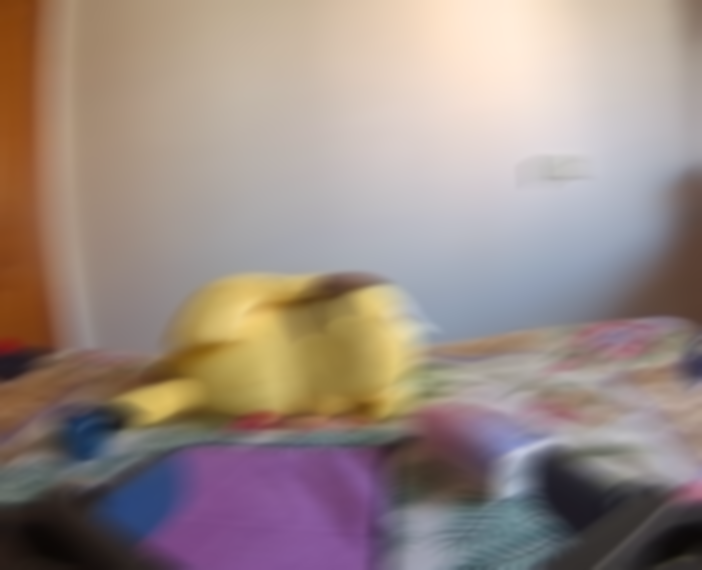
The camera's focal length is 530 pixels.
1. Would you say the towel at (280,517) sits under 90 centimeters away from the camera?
yes
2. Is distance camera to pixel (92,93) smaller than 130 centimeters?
no
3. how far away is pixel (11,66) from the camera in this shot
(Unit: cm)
158 centimeters
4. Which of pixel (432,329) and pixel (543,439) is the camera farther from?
pixel (432,329)
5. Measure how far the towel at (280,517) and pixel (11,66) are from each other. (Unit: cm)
199 centimeters
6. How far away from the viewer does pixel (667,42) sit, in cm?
152 centimeters
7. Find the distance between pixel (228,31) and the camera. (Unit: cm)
173 centimeters
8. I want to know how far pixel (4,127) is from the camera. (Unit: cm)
157 centimeters
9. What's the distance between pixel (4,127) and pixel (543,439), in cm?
198 centimeters
